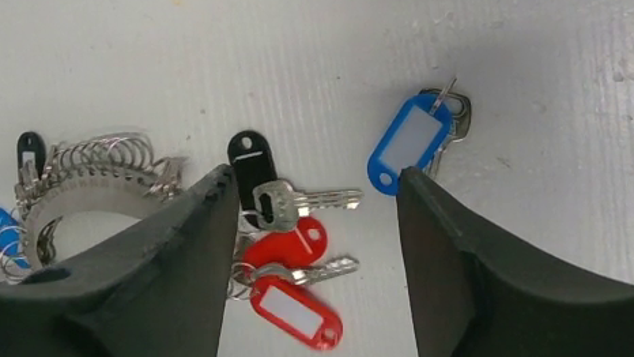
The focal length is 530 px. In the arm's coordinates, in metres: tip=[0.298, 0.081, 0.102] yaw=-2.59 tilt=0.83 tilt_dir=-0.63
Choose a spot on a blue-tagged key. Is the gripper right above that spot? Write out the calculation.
Blue-tagged key: at (416, 134)
Where the gripper would land: (394, 133)
Offset right in the image ≈ 0.010 m
Offset up in the image ≈ 0.001 m
Image right, in the arm's axes = (cos(yaw), sin(yaw)) = (cos(-2.59), sin(-2.59)) = (-0.852, -0.524)
Image up, in the arm's axes = (-sin(yaw), cos(yaw)) = (0.524, -0.852)
Move = offset right · image right + offset up · image up = 0.010 · (-0.852, -0.524) + 0.001 · (0.524, -0.852) = (-0.008, -0.006) m
Target = tip + move = (0.298, 0.081) + (-0.008, -0.006) = (0.290, 0.075) m
Distance to move = √((-0.008)² + (-0.006)²) = 0.010 m
Lined up (within 0.02 m)? 0.010 < 0.02, so yes
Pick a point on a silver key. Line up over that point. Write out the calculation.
Silver key: at (291, 205)
Where the gripper would land: (394, 133)
Offset right in the image ≈ -0.049 m
Offset up in the image ≈ -0.038 m
Image right, in the arm's axes = (cos(yaw), sin(yaw)) = (cos(-2.59), sin(-2.59)) = (-0.852, -0.524)
Image up, in the arm's axes = (-sin(yaw), cos(yaw)) = (0.524, -0.852)
Move = offset right · image right + offset up · image up = -0.049 · (-0.852, -0.524) + (-0.038) · (0.524, -0.852) = (0.022, 0.058) m
Target = tip + move = (0.298, 0.081) + (0.022, 0.058) = (0.320, 0.139) m
Distance to move = √(0.022² + 0.058²) = 0.062 m
Lined up already (within 0.02 m)? 0.062 ≥ 0.02, so no
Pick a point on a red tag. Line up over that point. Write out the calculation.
Red tag: at (280, 301)
Where the gripper would land: (394, 133)
Offset right in the image ≈ -0.055 m
Offset up in the image ≈ -0.087 m
Image right, in the arm's axes = (cos(yaw), sin(yaw)) = (cos(-2.59), sin(-2.59)) = (-0.852, -0.524)
Image up, in the arm's axes = (-sin(yaw), cos(yaw)) = (0.524, -0.852)
Move = offset right · image right + offset up · image up = -0.055 · (-0.852, -0.524) + (-0.087) · (0.524, -0.852) = (0.001, 0.103) m
Target = tip + move = (0.298, 0.081) + (0.001, 0.103) = (0.299, 0.184) m
Distance to move = √(0.001² + 0.103²) = 0.103 m
Lined up already (within 0.02 m)? 0.103 ≥ 0.02, so no
